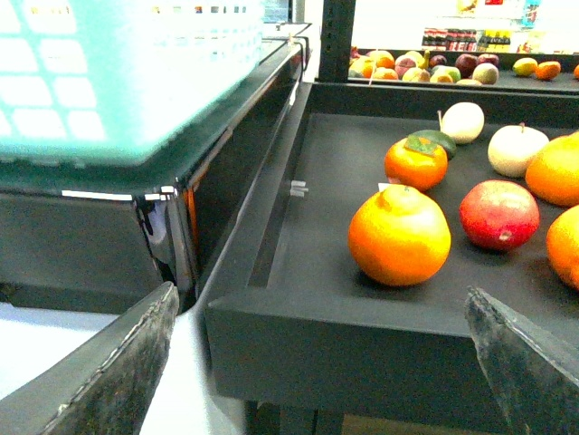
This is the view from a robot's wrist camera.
[request] Figure out the depth difference between point (x=314, y=237) and the closer point (x=394, y=291)
[centimetres] Answer in JSON.
[reply] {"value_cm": 8.4}
[request] Does point (x=545, y=171) appear deeper in the image than point (x=251, y=274)? Answer in JSON.
[reply] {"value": true}
[request] What distance is there between point (x=287, y=328) and point (x=394, y=291)? [centimetres] Answer in JSON.
[reply] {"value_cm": 15.4}
[request] how far between point (x=251, y=274) and point (x=314, y=237)
[centimetres] Answer in JSON.
[reply] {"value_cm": 17.9}
[request] I'd like to know which is nearer the camera: point (x=436, y=161) or point (x=133, y=419). Answer in JSON.
[reply] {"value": "point (x=133, y=419)"}
[request] From where this photo was taken, how far away is point (x=287, y=328)? [centimetres] Answer in JSON.
[reply] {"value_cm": 21.0}
[request] Tell me how far it is between point (x=133, y=419) and point (x=545, y=171). [centimetres] Answer in JSON.
[reply] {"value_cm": 57.0}
